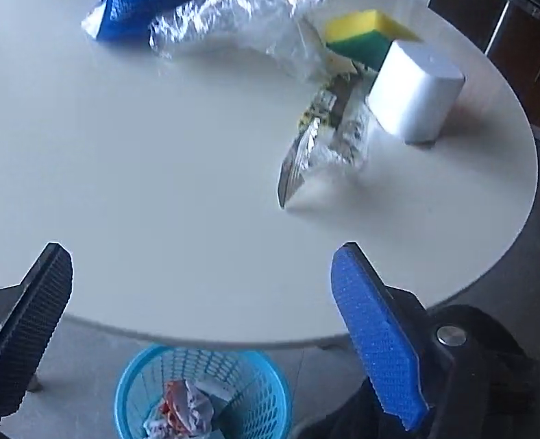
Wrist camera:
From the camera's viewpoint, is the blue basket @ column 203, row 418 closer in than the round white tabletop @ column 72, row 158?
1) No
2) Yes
1
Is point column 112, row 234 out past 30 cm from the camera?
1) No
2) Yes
1
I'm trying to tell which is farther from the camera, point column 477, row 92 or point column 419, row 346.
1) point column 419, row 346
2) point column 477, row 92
2
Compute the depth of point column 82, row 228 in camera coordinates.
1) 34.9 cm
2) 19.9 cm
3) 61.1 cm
2
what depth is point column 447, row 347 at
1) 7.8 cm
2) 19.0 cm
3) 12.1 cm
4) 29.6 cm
1
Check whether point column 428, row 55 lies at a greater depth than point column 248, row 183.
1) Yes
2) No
1
